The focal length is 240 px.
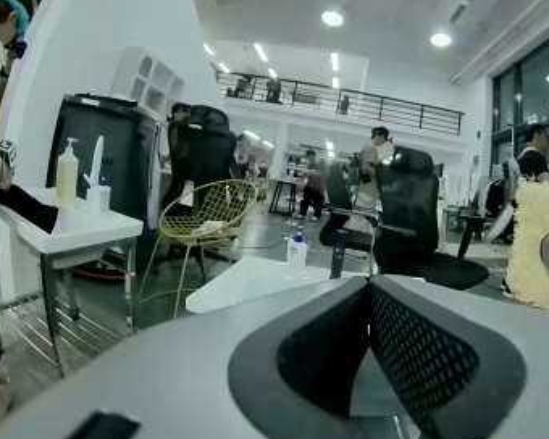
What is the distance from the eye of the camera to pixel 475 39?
11.123 feet

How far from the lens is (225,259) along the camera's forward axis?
2142mm

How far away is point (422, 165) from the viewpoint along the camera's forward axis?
4.568ft

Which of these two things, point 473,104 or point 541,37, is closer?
point 541,37

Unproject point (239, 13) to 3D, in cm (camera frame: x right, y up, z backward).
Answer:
(-143.6, 553.3, -561.2)

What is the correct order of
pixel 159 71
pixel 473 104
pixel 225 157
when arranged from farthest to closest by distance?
pixel 473 104 > pixel 159 71 > pixel 225 157

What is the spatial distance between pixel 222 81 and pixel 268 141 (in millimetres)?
2357

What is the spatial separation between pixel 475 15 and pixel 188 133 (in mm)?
5956

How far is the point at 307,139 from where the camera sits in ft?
20.372

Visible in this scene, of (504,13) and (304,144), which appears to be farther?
(304,144)

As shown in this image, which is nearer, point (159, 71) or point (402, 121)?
point (159, 71)

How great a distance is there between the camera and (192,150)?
1656 millimetres

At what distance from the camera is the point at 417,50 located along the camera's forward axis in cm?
473.5

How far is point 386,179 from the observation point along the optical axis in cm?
139.0

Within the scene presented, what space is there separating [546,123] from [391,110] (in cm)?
391.9

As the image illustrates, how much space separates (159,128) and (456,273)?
6.795ft

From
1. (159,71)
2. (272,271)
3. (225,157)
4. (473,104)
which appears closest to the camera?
(272,271)

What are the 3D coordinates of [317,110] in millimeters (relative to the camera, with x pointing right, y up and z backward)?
(990, 2803, -5909)

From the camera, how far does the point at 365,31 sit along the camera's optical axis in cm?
490.9

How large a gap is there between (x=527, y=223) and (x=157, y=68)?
11.891 feet

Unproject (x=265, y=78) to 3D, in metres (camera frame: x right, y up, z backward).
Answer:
(-0.464, 3.864, -6.312)

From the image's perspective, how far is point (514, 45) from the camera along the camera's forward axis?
247.4cm

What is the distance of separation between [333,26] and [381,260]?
21.729 feet
